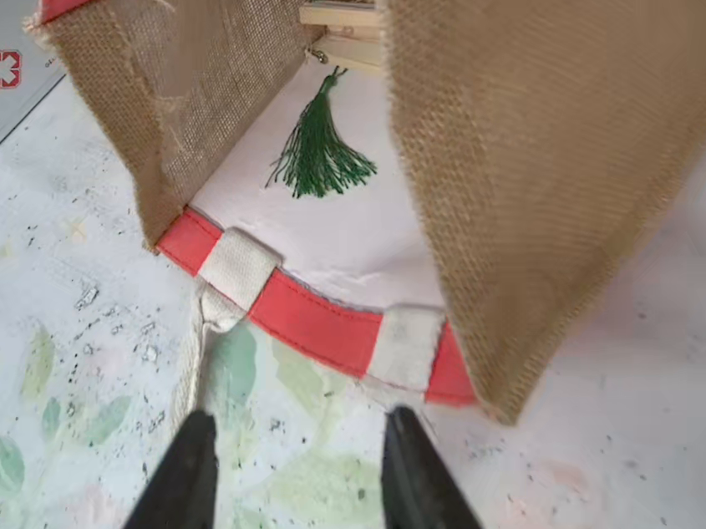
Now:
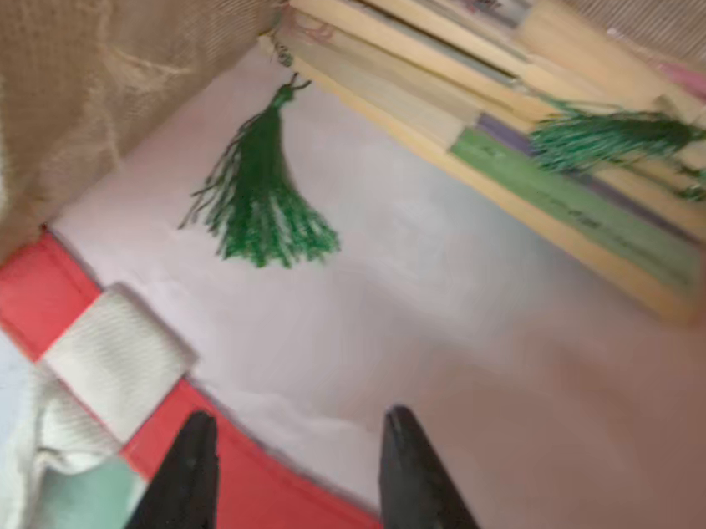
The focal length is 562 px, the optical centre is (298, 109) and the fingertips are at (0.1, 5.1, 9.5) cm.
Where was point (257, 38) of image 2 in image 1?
[303, 52]
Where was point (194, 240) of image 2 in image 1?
[276, 191]
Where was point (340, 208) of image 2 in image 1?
[372, 144]
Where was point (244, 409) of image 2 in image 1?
[315, 281]
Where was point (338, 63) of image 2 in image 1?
[363, 49]
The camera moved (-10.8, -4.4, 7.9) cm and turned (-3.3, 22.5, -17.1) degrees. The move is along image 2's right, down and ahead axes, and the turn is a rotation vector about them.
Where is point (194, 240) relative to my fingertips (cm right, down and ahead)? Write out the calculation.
Same point in image 1: (276, 191)
Lens distortion: small
Without the rotation = (276, 191) rotated by (3.3, -22.5, 17.1) degrees = (22, 119)
Disparity in x = 22 - 194 = -172 px
Pixels from centre = 22 - 298 = -276 px
Depth = (focal length * move right - pixels from centre * move ahead) / disparity = (562 * (-10.8) - (-276) * 7.9) / (-172) = (-6069.6 - (-2180.4)) / (-172) = -3889.2 / (-172) = 22.6 cm
Right of the camera ≈ -4.2 cm
Down from the camera ≈ 4.9 cm
Offset = (right, down, depth) - fingertips = (-4.2, 4.9, 22.6) - (0.1, 5.1, 9.5) = (-4.3, -0.2, 13.1) cm
Would closing now pinch that exact spot? no
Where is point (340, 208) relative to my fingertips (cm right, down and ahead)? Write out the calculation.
Same point in image 1: (372, 144)
Lens distortion: small
Without the rotation = (372, 144) rotated by (3.3, -22.5, 17.1) degrees = (142, 99)
Disparity in x = 142 - 340 = -198 px
Pixels from centre = 142 - 298 = -156 px
Depth = (focal length * move right - pixels from centre * move ahead) / disparity = (562 * (-10.8) - (-156) * 7.9) / (-198) = (-6069.6 - (-1232.4)) / (-198) = -4837.2 / (-198) = 24.4 cm
Right of the camera ≈ 1.8 cm
Down from the camera ≈ 4.0 cm
Offset = (right, down, depth) - fingertips = (1.8, 4.0, 24.4) - (0.1, 5.1, 9.5) = (1.7, -1.1, 14.9) cm
Would closing now pinch that exact spot? no
